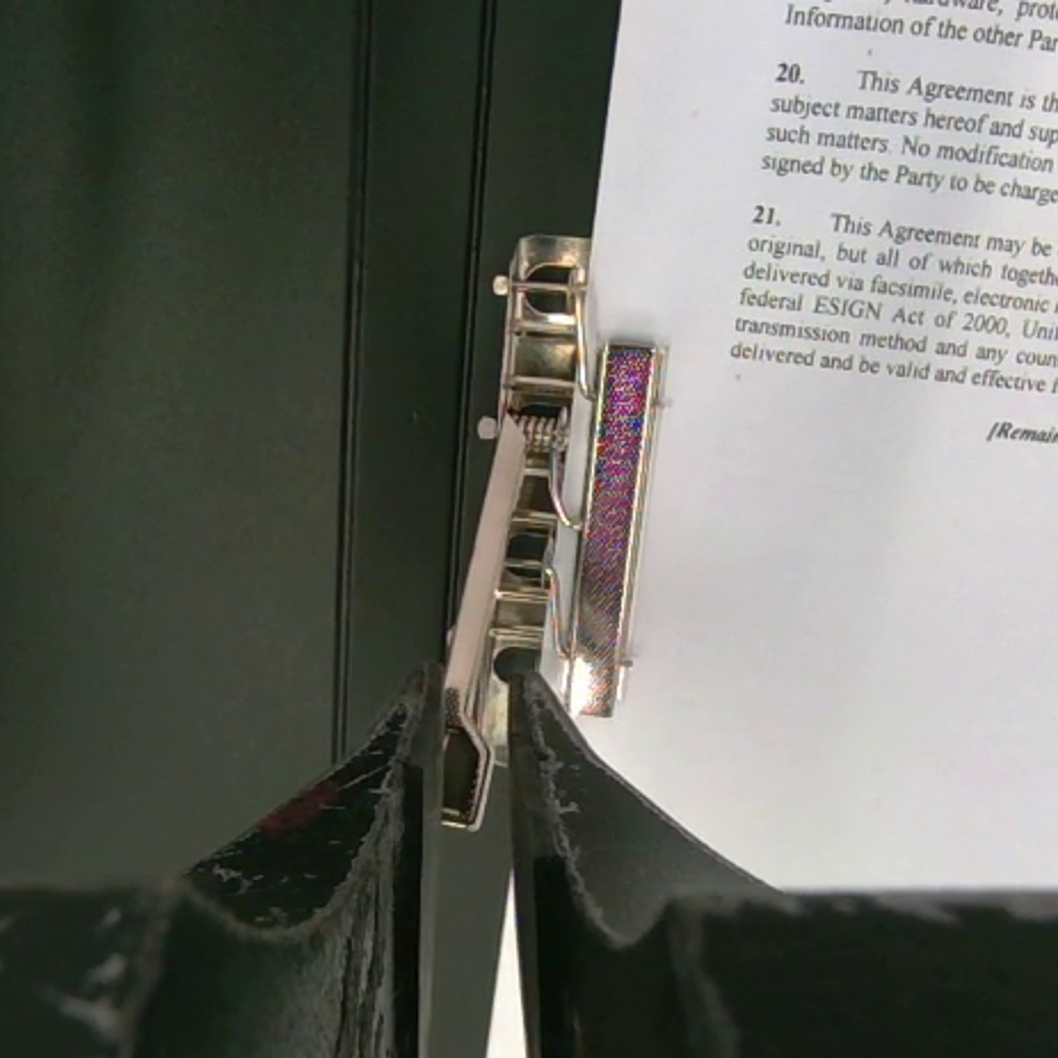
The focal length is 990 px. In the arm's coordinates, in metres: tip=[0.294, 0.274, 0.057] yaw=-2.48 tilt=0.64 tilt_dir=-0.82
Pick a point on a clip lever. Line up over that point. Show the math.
Clip lever: at (483, 576)
Going straight down, the gripper lands at: (489, 639)
Error right in the image ~ -0.001 m
Error up in the image ~ 0.011 m
Image right, in the arm's axes = (cos(yaw), sin(yaw)) = (cos(-2.48), sin(-2.48)) = (-0.789, -0.614)
Image up, in the arm's axes = (-sin(yaw), cos(yaw)) = (0.614, -0.789)
Move = error right * image right + error up * image up = -0.001 * (-0.789, -0.614) + 0.011 * (0.614, -0.789) = (0.008, -0.008) m
Goal = tip + move = (0.294, 0.274) + (0.008, -0.008) = (0.302, 0.266) m
Length of the move = sqrt(0.008**2 + (-0.008)**2) = 0.011 m
Lined up before moving (within 0.02 m)? 0.011 < 0.02, so yes
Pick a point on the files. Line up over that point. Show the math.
Files: at (1020, 686)
Going straight down, the gripper lands at: (489, 639)
Error right in the image ~ 0.098 m
Error up in the image ~ -0.011 m
Image right, in the arm's axes = (cos(yaw), sin(yaw)) = (cos(-2.48), sin(-2.48)) = (-0.789, -0.614)
Image up, in the arm's axes = (-sin(yaw), cos(yaw)) = (0.614, -0.789)
Move = error right * image right + error up * image up = 0.098 * (-0.789, -0.614) + (-0.011) * (0.614, -0.789) = (-0.084, -0.051) m
Goal = tip + move = (0.294, 0.274) + (-0.084, -0.051) = (0.210, 0.223) m
Length of the move = sqrt((-0.084)**2 + (-0.051)**2) = 0.098 m
Lined up before moving (within 0.02 m)? 0.098 >= 0.02, so no
